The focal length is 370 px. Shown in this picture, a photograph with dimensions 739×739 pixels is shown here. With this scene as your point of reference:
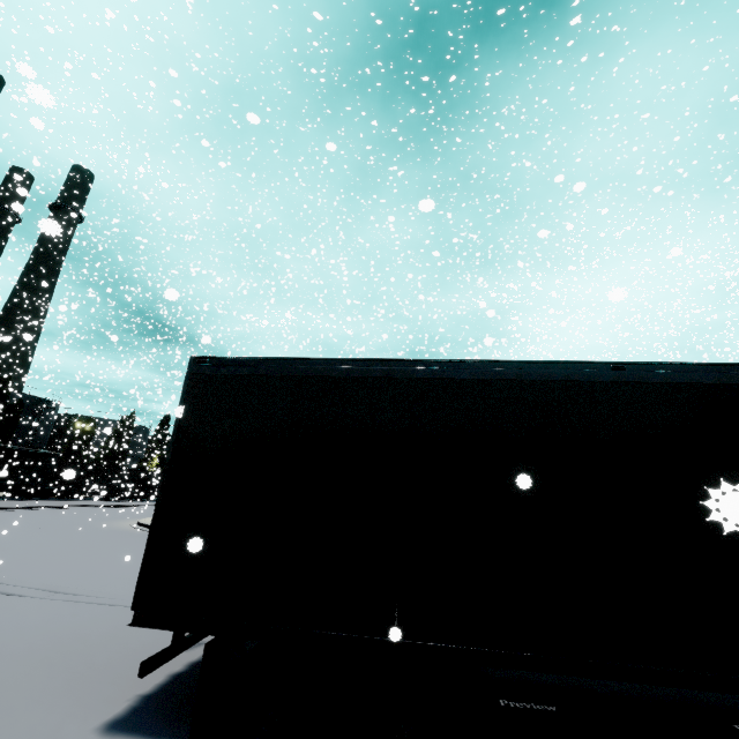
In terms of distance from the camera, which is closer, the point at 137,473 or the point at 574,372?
the point at 574,372

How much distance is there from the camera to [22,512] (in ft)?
91.7

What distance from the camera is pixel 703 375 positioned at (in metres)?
3.83

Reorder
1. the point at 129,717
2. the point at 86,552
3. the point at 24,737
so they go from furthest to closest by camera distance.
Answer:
the point at 86,552 → the point at 129,717 → the point at 24,737

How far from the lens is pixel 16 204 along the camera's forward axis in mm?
4223

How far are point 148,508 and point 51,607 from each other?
40.8 m

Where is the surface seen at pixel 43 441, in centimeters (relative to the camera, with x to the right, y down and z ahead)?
(-4969, 1099, 5628)

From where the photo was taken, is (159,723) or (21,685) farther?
(21,685)

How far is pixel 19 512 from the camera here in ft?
91.1

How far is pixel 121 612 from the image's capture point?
21.5ft

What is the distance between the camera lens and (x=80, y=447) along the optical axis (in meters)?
57.9

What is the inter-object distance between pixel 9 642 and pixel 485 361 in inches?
291

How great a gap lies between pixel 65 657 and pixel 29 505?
3707 cm

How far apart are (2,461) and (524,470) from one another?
51640 mm

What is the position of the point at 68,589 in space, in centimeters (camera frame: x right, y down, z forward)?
(-622, 455, 764)

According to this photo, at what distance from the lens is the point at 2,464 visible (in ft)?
122

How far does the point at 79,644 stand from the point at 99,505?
40.9 m

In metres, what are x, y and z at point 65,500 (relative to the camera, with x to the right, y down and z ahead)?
(-34.15, 14.71, 41.47)

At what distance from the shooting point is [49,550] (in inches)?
528

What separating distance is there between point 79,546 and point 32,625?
438 inches

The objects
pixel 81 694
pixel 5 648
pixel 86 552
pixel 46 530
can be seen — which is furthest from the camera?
pixel 46 530

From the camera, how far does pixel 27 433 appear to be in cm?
5288

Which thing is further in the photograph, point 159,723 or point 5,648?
point 5,648
